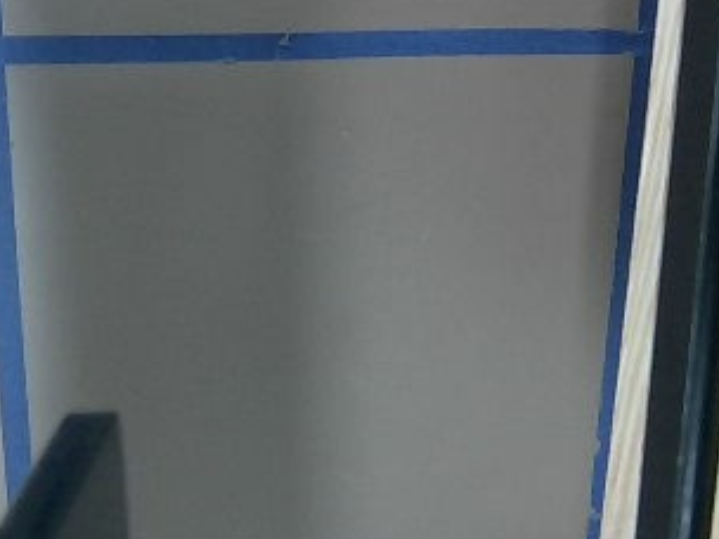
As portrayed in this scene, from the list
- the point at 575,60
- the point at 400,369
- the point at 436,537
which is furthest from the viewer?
the point at 436,537

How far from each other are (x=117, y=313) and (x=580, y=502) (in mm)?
216

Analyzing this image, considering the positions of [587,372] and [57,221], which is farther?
[587,372]

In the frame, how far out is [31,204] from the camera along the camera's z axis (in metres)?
0.39

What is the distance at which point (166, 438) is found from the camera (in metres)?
0.44

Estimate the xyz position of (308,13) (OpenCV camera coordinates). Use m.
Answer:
(-0.018, -0.091, 0.385)

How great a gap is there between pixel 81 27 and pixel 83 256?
0.274ft

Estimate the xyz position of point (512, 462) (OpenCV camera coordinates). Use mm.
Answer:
(64, 80, 471)

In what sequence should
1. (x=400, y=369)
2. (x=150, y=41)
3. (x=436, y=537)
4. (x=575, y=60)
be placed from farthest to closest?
(x=436, y=537) → (x=400, y=369) → (x=575, y=60) → (x=150, y=41)

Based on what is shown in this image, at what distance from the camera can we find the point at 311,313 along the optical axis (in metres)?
0.43

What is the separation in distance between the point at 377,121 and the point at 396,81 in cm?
1.6

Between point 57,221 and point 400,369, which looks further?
point 400,369

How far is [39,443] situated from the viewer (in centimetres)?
42.6

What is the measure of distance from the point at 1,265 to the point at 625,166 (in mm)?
238

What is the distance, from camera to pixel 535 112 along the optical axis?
16.36 inches

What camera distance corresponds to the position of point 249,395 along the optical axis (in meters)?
0.44

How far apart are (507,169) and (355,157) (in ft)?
0.20

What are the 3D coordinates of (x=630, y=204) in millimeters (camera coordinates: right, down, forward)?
(107, -26, 438)

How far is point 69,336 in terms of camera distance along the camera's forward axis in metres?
0.41

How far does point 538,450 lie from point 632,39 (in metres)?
0.18

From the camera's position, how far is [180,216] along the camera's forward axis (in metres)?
0.40

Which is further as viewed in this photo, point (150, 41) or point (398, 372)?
point (398, 372)

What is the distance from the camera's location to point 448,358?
1.468 ft
